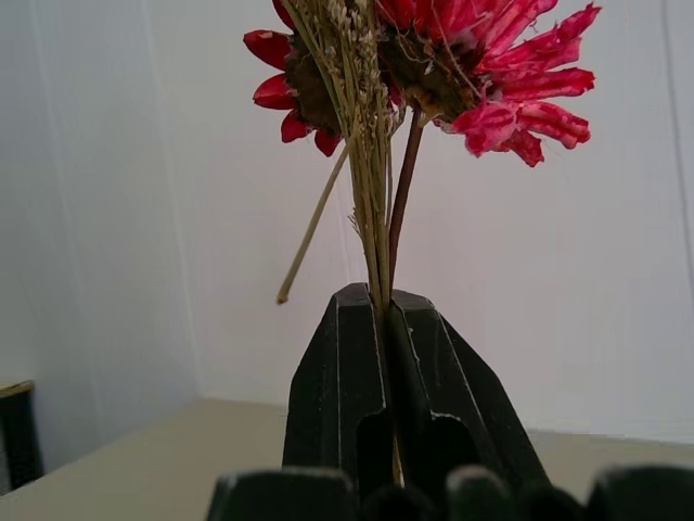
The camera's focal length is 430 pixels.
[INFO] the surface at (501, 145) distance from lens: 11 centimetres
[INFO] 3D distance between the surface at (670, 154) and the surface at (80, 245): 104 centimetres
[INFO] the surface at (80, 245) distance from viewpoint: 93 centimetres
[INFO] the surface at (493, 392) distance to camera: 7 centimetres
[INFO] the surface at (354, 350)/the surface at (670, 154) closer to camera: the surface at (354, 350)
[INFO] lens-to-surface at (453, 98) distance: 11 centimetres
